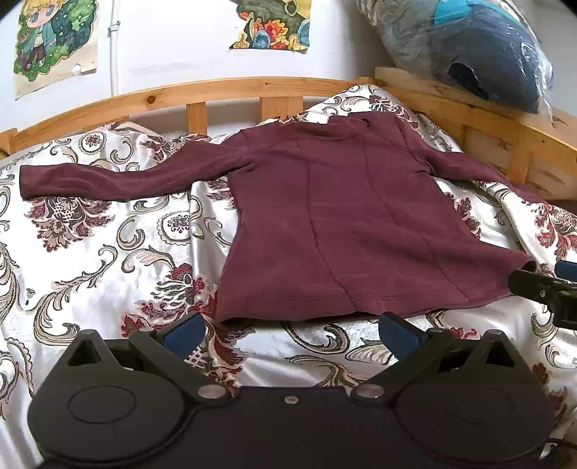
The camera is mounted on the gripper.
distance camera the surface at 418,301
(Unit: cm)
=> 23.9 cm
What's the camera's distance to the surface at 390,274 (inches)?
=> 10.8 in
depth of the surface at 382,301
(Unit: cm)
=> 22.8 cm
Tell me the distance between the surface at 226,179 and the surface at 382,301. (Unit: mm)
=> 325 mm
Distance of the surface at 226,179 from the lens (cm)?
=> 43.6 cm
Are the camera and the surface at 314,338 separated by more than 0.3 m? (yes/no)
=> No
